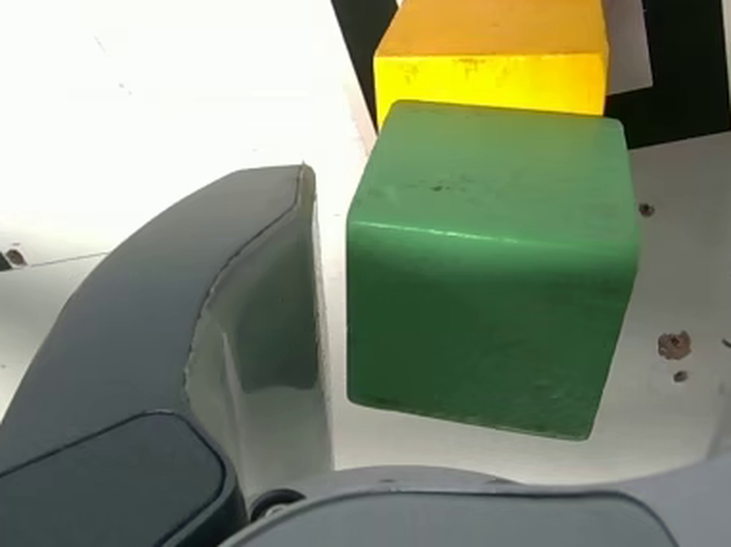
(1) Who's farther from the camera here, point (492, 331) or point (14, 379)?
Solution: point (14, 379)
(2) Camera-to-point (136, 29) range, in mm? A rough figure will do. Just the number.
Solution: 226
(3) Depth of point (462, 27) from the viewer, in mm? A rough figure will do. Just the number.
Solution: 141
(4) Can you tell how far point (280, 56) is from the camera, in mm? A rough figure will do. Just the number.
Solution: 223
